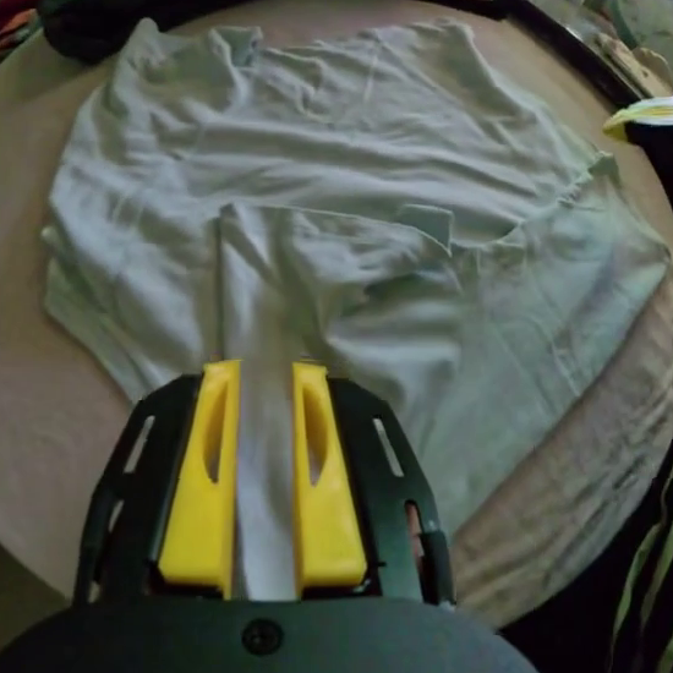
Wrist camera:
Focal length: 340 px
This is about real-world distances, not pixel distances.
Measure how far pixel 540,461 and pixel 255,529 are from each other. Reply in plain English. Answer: About 19.8 cm apart.
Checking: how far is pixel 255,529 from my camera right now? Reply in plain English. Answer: 16.6 cm from the camera.
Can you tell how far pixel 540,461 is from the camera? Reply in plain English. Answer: About 21.6 cm from the camera.
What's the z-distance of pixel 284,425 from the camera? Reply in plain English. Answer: Depth: 19.2 cm.
